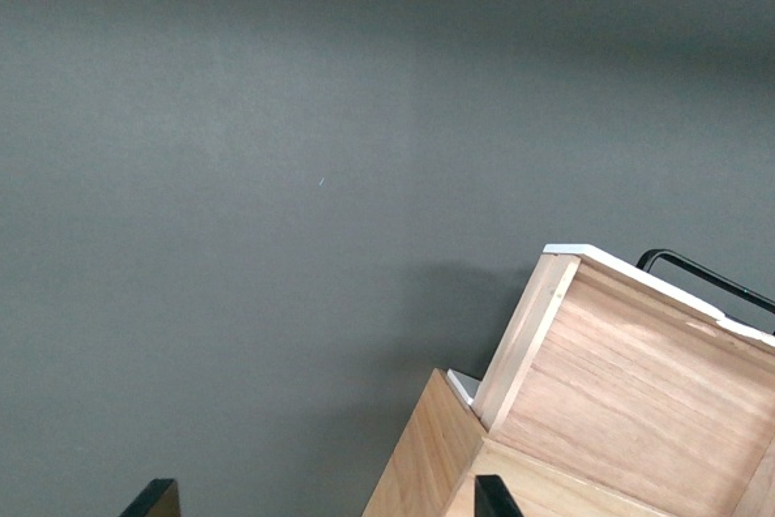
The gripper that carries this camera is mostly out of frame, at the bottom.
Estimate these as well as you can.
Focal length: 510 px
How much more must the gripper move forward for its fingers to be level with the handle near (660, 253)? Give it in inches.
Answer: About 11.9 inches.
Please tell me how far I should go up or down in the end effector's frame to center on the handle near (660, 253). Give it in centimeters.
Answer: Up 9.5 centimeters.
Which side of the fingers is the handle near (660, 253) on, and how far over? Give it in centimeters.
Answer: Right 28.1 centimeters.
